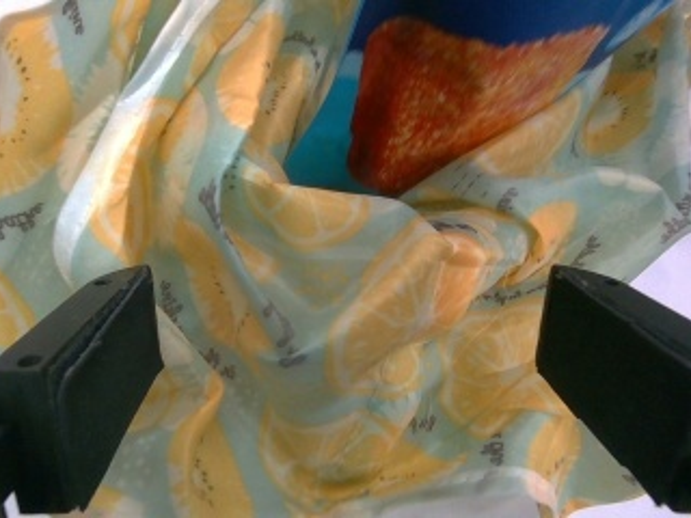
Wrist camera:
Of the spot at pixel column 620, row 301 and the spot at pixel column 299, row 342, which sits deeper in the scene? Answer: the spot at pixel column 299, row 342
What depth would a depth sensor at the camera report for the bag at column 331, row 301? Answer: 10.9 centimetres
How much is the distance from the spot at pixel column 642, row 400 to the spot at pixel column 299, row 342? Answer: 6.5 centimetres
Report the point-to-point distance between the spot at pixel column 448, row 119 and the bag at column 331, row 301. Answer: 6.1 centimetres
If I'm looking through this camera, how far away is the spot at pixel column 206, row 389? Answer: 9.7 centimetres
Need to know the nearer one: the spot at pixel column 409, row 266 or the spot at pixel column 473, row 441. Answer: the spot at pixel column 409, row 266
